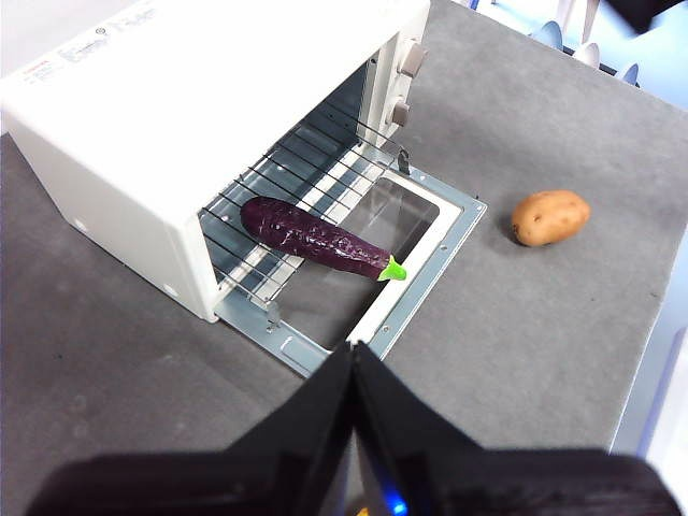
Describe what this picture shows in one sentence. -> A robot gripper is above a grey surface where a white toaster oven stands open with a purple eggplant on its rack, and a brown potato lies nearby.
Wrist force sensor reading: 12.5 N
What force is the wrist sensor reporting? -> 12.5 N
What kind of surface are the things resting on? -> A flat grey surface
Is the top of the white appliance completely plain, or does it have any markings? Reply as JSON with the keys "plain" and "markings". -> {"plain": false, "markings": "small printed labels near one edge"}
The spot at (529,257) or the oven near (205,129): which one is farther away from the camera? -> I think the spot at (529,257).
